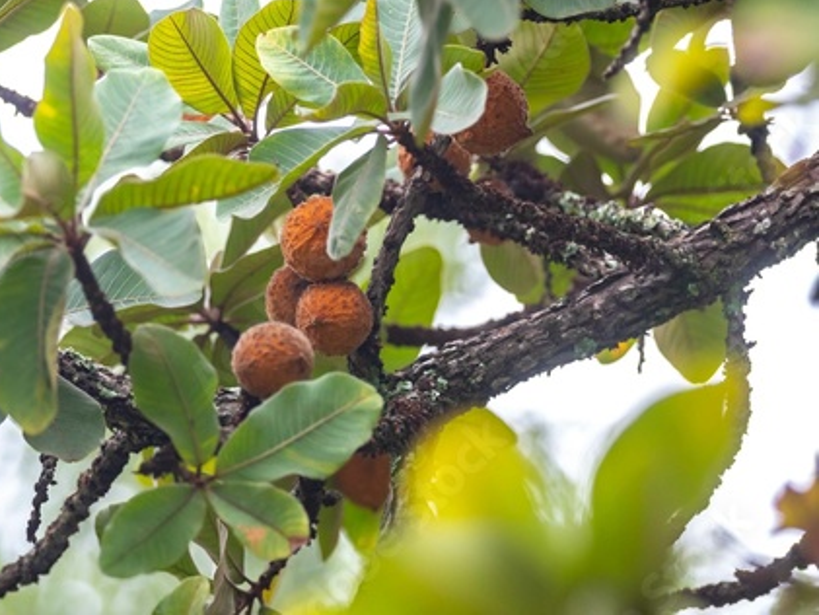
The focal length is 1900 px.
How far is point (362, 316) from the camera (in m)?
1.06
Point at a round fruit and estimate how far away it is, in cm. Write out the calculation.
Location: (314, 242)
Endpoints: (296, 207), (335, 277)
Apparent size = √((335 − 296)² + (277 − 207)²) = 80 px
True size ≈ 4.6 cm
Depth = focal length × true size / apparent size = 1900 × 4.6 / 80 = 109.2 cm
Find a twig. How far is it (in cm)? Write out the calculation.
Location: (41, 495)
Endpoints: (30, 542), (51, 456)
Apparent size = √((51 − 30)² + (542 − 456)²) = 89 px
True size ≈ 5.2 cm
Depth = focal length × true size / apparent size = 1900 × 5.2 / 89 = 111.0 cm
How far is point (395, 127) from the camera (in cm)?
103.2
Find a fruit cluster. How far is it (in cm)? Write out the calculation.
Location: (304, 306)
Endpoints: (265, 397), (331, 201)
Apparent size = √((331 − 265)² + (397 − 201)²) = 207 px
True size ≈ 11.6 cm
Depth = focal length × true size / apparent size = 1900 × 11.6 / 207 = 106.5 cm
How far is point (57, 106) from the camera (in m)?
0.92
